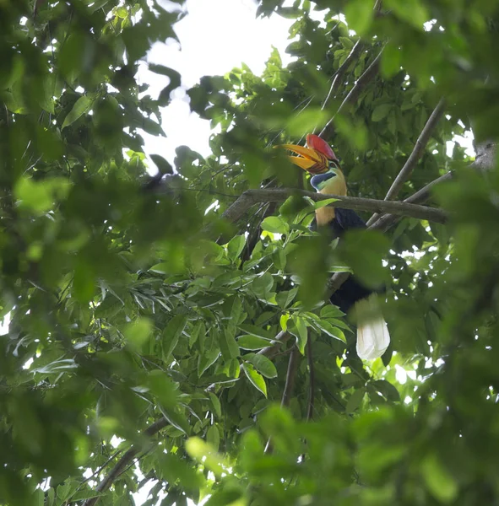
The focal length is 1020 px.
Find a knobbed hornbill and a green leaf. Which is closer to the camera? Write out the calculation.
Knobbed hornbill: at (338, 225), depth ≈ 307.3 cm
Green leaf: at (40, 192), depth ≈ 144.7 cm
Comparison: 144.7 < 307.3
Closer: green leaf
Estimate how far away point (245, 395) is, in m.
2.706
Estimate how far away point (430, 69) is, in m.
1.479
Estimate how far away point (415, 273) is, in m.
2.985
